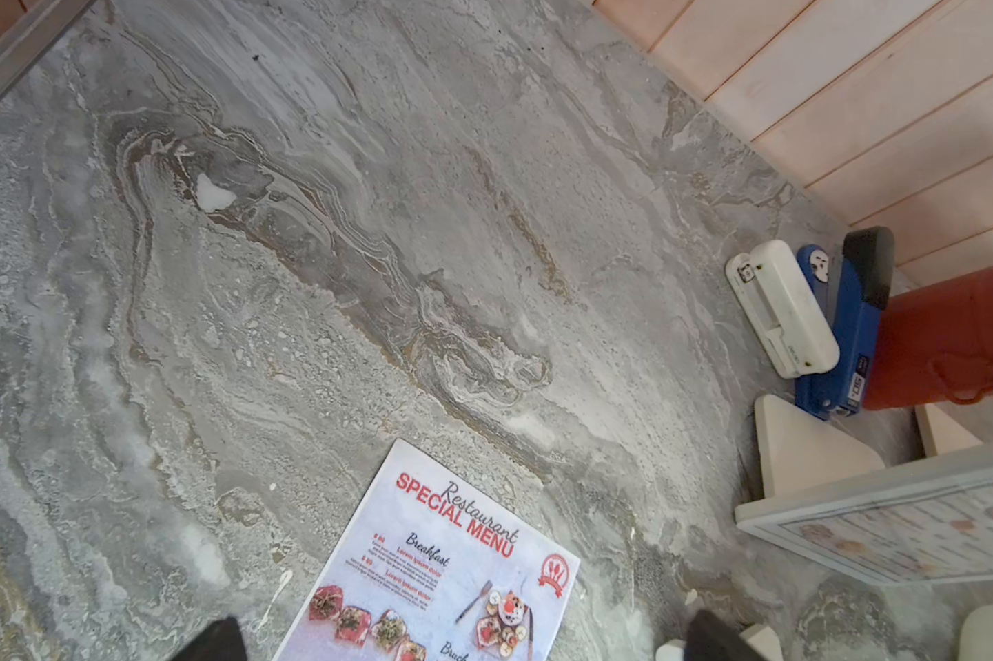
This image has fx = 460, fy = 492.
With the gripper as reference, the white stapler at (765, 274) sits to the right.
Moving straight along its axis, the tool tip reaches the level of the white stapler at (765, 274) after 29 cm.
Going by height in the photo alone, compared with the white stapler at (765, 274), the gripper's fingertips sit lower.
